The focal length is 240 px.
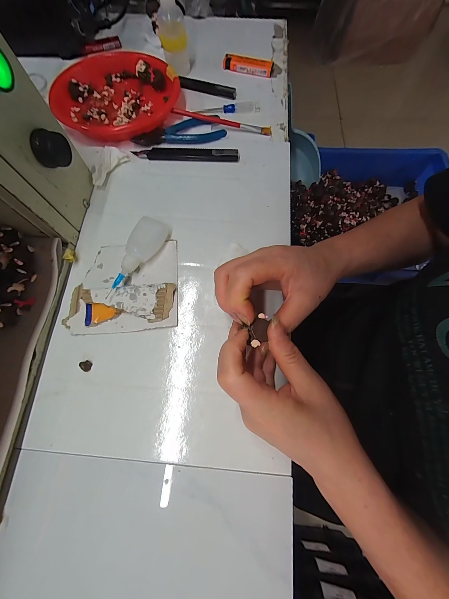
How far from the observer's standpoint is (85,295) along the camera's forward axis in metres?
0.25

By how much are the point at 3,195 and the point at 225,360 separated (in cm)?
23.1

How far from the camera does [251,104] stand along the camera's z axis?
1.159 ft

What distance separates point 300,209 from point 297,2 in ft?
4.95

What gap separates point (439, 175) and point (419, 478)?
0.953 ft

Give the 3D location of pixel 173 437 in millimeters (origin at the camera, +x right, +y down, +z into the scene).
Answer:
(-48, 129, 224)

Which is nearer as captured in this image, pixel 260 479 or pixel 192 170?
pixel 260 479

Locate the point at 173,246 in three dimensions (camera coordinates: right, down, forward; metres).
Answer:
(-0.061, -0.063, 0.284)

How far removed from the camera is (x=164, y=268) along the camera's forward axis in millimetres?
275

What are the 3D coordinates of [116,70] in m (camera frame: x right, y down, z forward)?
(-0.168, -0.357, 0.371)

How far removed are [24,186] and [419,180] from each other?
1.00 metres

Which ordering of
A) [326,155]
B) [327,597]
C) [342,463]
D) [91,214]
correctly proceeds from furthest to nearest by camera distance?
1. [326,155]
2. [327,597]
3. [91,214]
4. [342,463]

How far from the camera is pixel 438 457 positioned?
17.7 centimetres

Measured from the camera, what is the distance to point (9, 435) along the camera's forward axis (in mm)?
213

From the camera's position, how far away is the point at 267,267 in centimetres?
18.8

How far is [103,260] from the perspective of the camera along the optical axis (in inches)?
10.94

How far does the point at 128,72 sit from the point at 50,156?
26.2cm

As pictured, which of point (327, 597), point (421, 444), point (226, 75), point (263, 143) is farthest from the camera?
point (327, 597)

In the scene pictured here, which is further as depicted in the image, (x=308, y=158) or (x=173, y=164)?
(x=308, y=158)

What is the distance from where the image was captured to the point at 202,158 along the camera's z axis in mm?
319

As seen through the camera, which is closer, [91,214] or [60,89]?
[91,214]

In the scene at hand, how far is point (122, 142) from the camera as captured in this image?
326mm

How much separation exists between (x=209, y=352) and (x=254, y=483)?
12.2 centimetres
